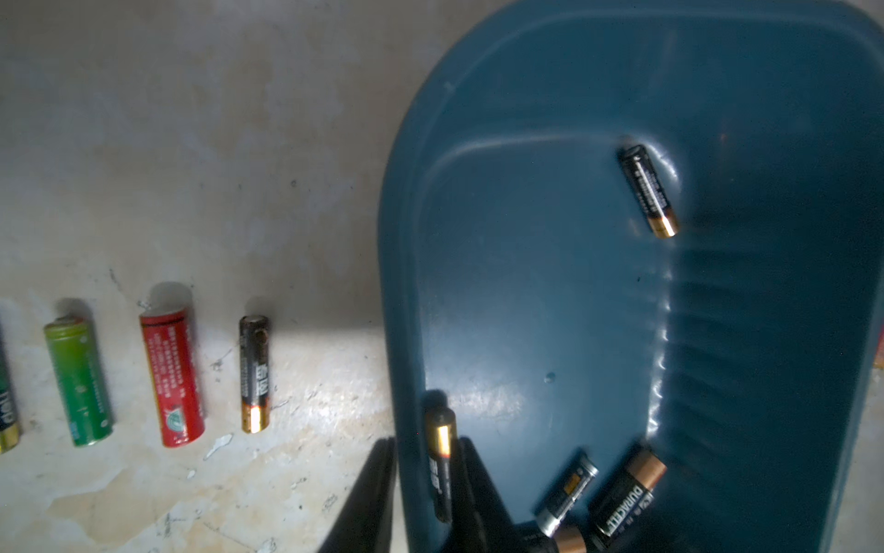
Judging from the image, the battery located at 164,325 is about 1.9 inches long.
